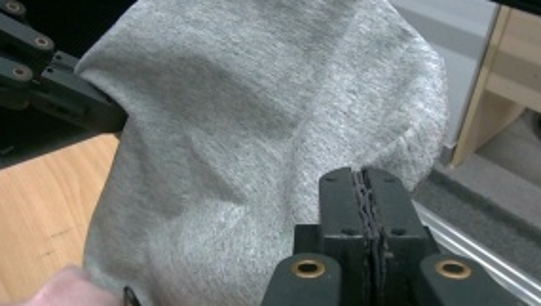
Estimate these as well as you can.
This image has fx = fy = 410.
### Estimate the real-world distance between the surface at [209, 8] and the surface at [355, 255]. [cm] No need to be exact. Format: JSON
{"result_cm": 15}

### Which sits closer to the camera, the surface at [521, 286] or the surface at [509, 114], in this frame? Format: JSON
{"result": "surface at [521, 286]"}

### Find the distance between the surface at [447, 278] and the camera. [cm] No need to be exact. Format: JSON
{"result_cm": 6}

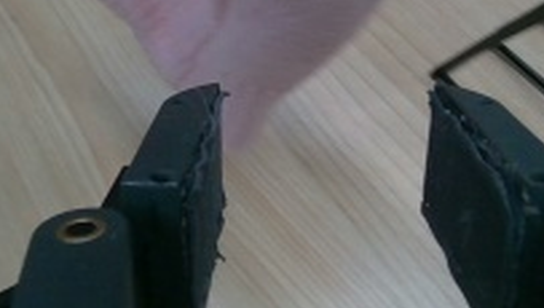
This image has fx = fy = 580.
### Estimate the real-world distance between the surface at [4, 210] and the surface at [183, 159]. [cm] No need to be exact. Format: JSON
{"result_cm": 18}

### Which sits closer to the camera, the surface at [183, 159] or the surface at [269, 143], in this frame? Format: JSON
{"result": "surface at [183, 159]"}

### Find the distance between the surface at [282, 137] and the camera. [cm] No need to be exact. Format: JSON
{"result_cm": 24}

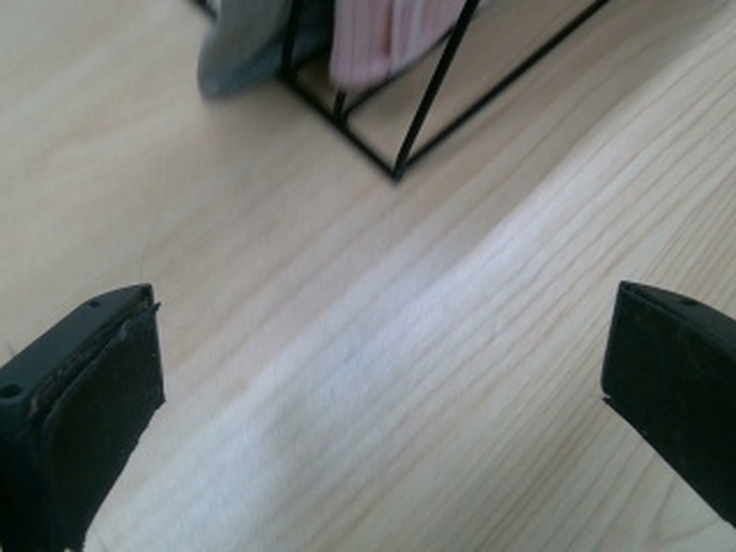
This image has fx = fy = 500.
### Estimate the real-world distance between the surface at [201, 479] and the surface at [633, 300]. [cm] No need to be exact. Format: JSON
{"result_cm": 13}

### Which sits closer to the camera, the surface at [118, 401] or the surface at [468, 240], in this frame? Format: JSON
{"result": "surface at [118, 401]"}

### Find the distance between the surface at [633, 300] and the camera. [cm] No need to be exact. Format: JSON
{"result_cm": 9}

